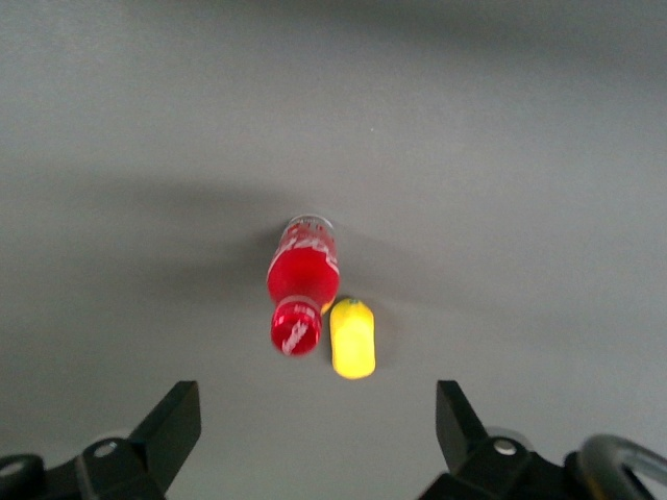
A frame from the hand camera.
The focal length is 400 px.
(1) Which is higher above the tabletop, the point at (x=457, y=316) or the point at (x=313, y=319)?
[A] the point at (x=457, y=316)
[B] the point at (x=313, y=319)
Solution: [B]
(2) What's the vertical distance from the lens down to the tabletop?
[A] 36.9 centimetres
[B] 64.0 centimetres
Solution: [A]
